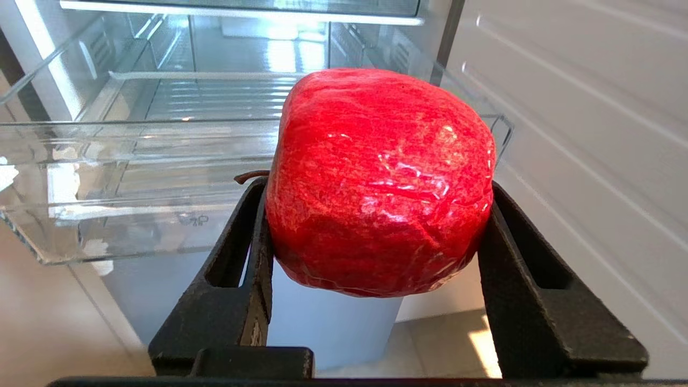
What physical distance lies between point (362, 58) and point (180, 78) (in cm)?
28.6

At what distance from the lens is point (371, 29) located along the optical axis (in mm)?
545

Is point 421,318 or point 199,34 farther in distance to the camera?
point 421,318

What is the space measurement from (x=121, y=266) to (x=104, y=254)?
0.297m

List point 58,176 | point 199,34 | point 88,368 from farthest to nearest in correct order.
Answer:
point 88,368
point 199,34
point 58,176

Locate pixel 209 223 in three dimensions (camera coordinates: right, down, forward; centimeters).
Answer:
(-12.9, 2.8, 33.5)

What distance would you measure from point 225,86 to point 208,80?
2.6 cm

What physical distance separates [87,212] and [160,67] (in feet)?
0.961

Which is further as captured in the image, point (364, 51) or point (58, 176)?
point (364, 51)

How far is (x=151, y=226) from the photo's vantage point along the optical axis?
0.324 m

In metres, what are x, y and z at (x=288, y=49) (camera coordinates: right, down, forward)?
(-0.085, -0.226, 0.538)

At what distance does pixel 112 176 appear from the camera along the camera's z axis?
0.924 feet

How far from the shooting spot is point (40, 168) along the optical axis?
265mm

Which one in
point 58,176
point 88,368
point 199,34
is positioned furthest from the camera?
point 88,368

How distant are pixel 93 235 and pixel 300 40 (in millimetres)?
388

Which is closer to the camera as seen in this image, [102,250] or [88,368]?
[102,250]

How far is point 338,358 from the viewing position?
1.039 meters

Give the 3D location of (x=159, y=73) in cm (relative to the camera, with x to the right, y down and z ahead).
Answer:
(-27.1, -17.9, 50.9)

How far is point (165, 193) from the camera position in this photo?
0.301 metres

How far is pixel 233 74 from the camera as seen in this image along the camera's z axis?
0.539 metres

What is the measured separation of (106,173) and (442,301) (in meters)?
1.009

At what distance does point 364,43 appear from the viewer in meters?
0.562

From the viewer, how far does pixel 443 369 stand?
1133 millimetres
